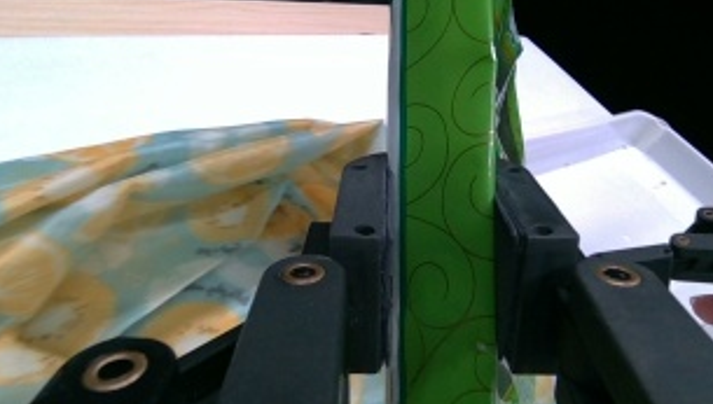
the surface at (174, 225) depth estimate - 264 mm.
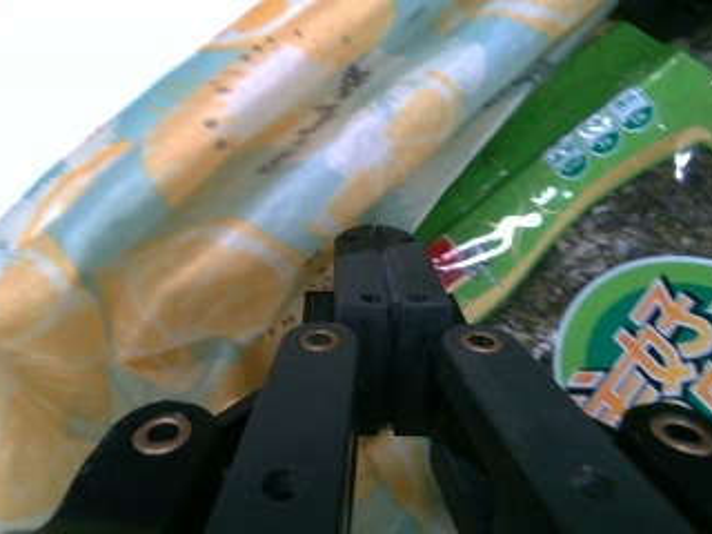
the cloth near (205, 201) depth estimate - 105 mm.
